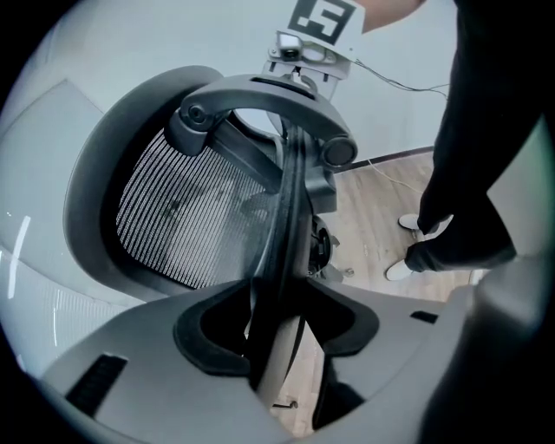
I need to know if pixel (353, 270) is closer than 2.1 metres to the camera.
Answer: yes
